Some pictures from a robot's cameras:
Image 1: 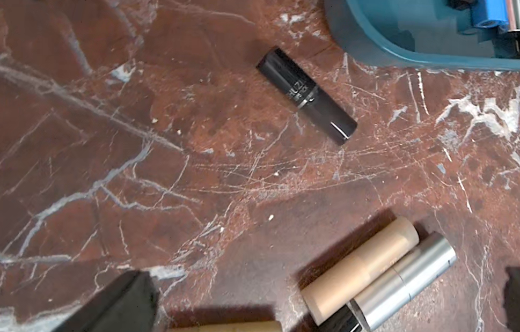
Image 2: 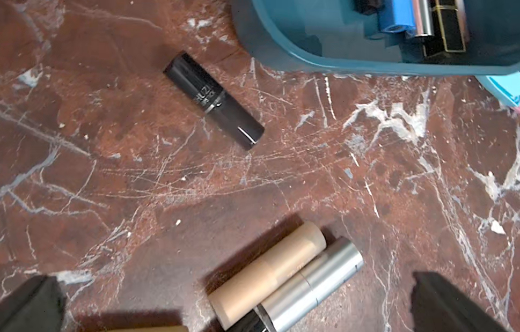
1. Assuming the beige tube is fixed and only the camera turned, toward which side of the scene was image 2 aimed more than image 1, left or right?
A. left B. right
B
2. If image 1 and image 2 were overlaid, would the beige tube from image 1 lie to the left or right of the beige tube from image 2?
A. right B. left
A
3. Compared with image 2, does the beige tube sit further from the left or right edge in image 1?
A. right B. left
B
